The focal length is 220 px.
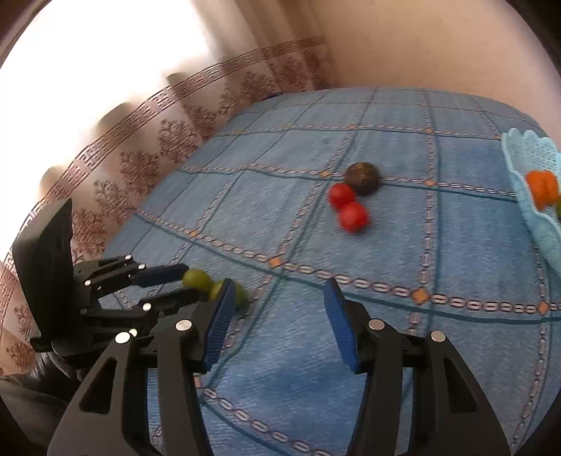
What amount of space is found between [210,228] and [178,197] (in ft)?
0.452

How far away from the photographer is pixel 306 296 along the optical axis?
16.1 centimetres

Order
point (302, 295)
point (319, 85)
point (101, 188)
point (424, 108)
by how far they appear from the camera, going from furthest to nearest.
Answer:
point (319, 85), point (101, 188), point (424, 108), point (302, 295)

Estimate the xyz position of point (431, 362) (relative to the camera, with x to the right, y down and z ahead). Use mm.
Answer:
(52, 45, 49)

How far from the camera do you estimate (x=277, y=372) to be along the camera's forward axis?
127 millimetres

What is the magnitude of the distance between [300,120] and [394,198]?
0.885ft

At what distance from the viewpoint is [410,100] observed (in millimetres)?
321

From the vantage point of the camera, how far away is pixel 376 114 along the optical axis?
310mm

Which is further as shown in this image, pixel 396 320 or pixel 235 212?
pixel 235 212

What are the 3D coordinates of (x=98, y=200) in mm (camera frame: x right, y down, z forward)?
(-384, -63, 339)

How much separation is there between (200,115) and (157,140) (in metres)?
0.170

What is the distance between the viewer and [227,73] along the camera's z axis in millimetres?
548

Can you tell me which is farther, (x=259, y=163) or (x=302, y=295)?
(x=259, y=163)

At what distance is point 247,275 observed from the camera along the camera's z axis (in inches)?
7.68

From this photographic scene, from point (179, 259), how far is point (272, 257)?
121mm

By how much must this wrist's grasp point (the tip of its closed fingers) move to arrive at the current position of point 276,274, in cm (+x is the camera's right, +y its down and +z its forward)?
(-0.3, 0.2, 5.6)

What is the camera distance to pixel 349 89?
460 millimetres

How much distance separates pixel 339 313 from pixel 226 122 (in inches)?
24.41

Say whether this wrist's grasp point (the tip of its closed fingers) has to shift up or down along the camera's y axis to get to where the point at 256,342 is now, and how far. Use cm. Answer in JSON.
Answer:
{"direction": "down", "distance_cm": 4.9}

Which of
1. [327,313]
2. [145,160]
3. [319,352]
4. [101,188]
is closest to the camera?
[327,313]

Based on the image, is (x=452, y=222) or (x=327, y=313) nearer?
(x=327, y=313)

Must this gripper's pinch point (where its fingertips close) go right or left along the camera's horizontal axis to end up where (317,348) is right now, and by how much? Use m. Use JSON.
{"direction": "right", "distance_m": 0.026}

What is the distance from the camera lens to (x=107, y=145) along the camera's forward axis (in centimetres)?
35.2

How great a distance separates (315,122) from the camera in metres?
0.353

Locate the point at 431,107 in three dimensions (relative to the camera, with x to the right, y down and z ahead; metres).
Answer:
(0.289, -0.231, 0.279)

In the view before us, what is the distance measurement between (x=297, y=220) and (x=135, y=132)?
0.484 meters

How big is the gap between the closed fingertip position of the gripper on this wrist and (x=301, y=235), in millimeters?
82
